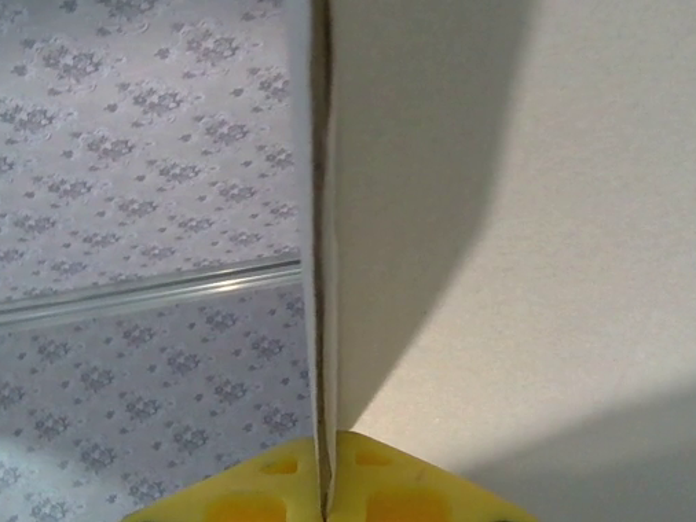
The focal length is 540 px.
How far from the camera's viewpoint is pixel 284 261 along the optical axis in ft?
2.878

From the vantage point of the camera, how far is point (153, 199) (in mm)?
680

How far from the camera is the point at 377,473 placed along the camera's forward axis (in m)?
0.077

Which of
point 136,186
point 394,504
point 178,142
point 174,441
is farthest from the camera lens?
point 174,441

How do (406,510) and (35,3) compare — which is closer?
(406,510)

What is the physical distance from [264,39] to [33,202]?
0.353 metres

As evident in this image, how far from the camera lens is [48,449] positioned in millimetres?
733

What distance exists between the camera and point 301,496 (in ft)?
0.230

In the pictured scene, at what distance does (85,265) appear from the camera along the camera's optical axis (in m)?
0.769

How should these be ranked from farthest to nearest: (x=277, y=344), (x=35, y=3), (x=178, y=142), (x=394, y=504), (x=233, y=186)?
(x=277, y=344) → (x=233, y=186) → (x=178, y=142) → (x=35, y=3) → (x=394, y=504)

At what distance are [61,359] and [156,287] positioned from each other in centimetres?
17.7

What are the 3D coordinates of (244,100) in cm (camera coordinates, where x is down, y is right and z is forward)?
(-17.2, -11.2, 57.2)

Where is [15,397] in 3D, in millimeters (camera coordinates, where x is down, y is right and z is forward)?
(203, -491, 764)

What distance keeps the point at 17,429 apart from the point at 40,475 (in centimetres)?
8.0

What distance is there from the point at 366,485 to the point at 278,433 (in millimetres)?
734

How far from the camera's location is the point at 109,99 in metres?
0.528

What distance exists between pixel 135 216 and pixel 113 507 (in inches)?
15.53

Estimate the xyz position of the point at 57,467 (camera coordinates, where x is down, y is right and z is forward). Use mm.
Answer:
(289, -405, 722)

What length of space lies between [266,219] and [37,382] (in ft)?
1.390

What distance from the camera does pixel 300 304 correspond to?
873 mm

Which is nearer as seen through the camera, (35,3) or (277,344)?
(35,3)

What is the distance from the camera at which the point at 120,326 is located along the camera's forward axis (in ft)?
2.727

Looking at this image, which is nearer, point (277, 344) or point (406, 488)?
point (406, 488)
